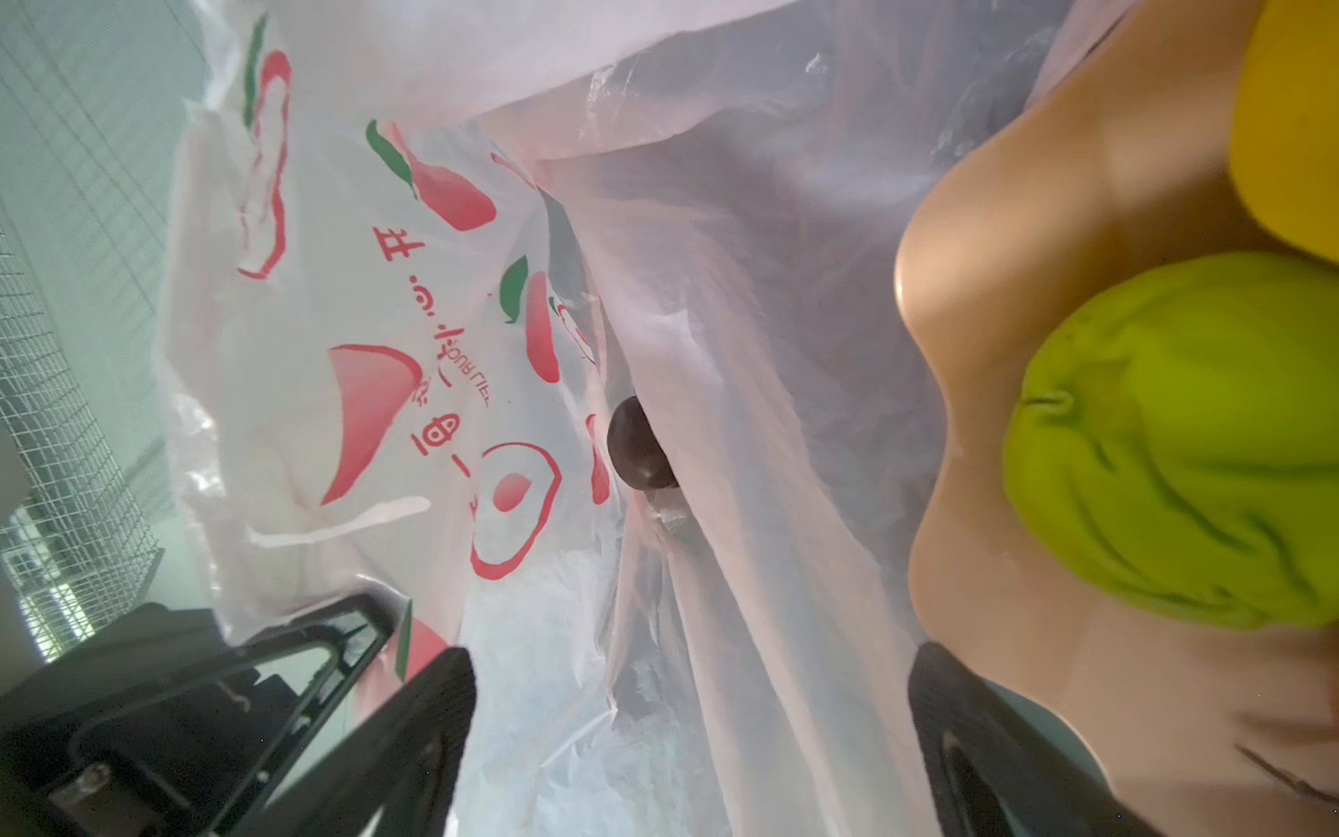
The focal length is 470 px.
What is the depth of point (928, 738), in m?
0.087
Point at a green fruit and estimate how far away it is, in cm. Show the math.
Pixel: (1174, 440)
Edges: (1171, 265), (1171, 615)
Span in pixels = 615 − 265 = 350 px
Physical span ≈ 6.2 cm
Depth = focal length × physical span / span in pixels = 470 × 6.2 / 350 = 8.3 cm
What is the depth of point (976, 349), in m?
0.122
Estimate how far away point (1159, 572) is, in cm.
8.4
